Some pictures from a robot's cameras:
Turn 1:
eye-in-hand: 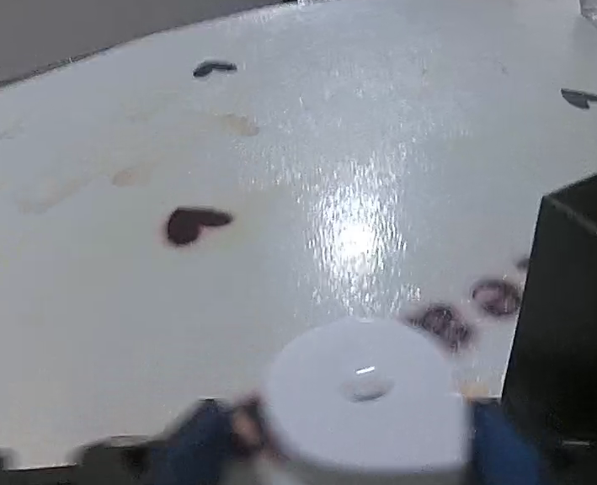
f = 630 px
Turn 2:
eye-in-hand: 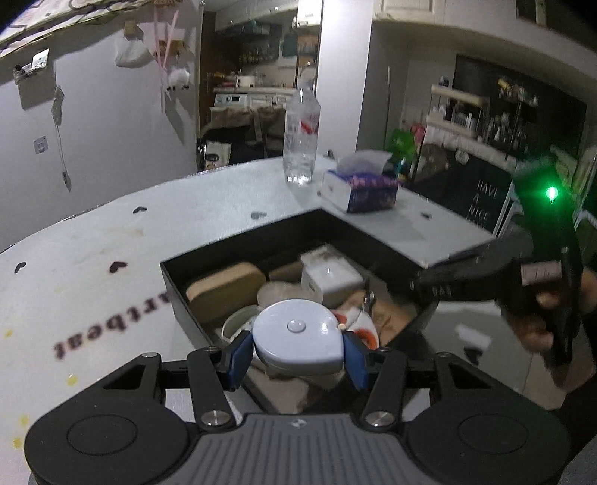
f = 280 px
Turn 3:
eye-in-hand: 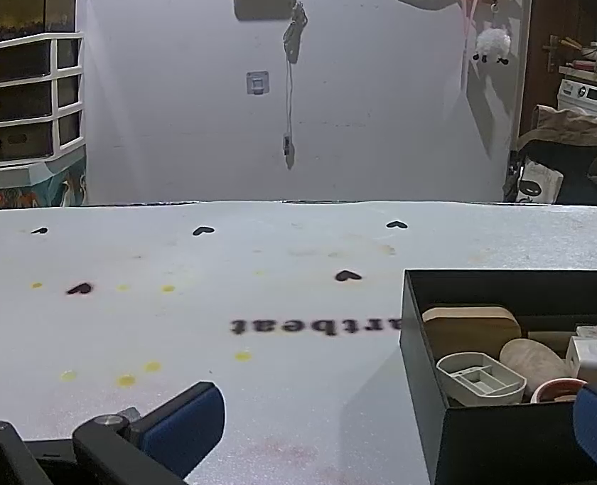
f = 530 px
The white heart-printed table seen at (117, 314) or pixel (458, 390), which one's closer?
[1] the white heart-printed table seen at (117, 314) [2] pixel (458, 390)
2
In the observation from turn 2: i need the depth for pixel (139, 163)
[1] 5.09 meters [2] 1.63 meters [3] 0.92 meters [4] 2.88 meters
3
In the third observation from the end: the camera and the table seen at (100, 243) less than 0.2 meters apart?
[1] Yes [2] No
2
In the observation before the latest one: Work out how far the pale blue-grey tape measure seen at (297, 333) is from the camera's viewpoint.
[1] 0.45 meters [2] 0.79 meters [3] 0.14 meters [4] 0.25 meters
3
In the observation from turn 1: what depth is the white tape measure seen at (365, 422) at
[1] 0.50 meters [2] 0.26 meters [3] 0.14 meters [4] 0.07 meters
3
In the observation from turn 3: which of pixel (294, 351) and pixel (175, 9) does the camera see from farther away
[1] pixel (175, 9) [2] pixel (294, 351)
1
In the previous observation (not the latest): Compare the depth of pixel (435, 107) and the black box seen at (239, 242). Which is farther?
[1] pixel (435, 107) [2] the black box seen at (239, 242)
1
